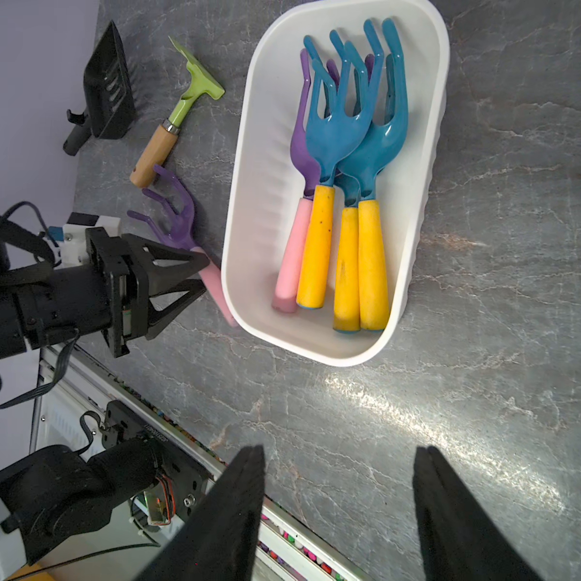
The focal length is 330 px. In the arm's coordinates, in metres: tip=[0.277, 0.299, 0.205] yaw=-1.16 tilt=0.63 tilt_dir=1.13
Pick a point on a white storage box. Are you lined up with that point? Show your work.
White storage box: at (267, 190)
Where the gripper would land if it went straight down: (438, 349)
Offset right in the picture ≈ -0.151 m
Offset up in the picture ≈ 0.130 m
Picture right, in the arm's axes = (cos(yaw), sin(yaw)) = (cos(-1.16), sin(-1.16)) = (0.399, -0.917)
Picture up, in the arm's axes = (-sin(yaw), cos(yaw)) = (0.917, 0.399)
Move = offset right * picture right + offset up * picture up = -0.151 * (0.399, -0.917) + 0.130 * (0.917, 0.399) = (0.059, 0.190) m
Goal = tip + move = (0.277, 0.299) + (0.059, 0.190) = (0.336, 0.489) m
Distance to move = sqrt(0.059^2 + 0.190^2) = 0.199 m
Lined up (within 0.02 m)? 0.199 >= 0.02, so no
